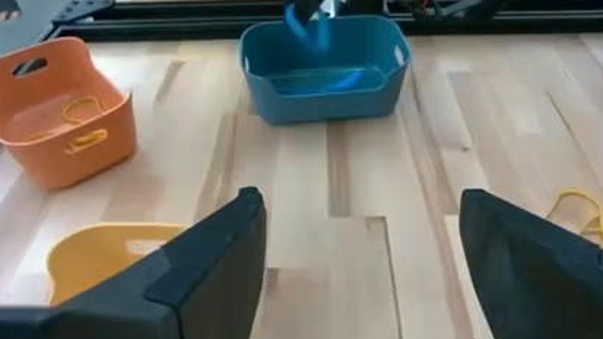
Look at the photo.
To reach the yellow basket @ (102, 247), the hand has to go left.
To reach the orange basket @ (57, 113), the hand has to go left.
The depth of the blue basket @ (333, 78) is 49.5 centimetres.
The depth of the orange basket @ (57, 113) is 45.9 centimetres.
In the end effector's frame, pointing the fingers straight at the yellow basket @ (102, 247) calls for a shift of 14.4 centimetres to the left and 11.1 centimetres down.
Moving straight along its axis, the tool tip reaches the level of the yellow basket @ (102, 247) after 14.6 centimetres.
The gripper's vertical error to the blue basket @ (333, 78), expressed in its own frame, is 6.7 centimetres down.
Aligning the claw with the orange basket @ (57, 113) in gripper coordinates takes 27.0 centimetres to the left and 9.0 centimetres down.
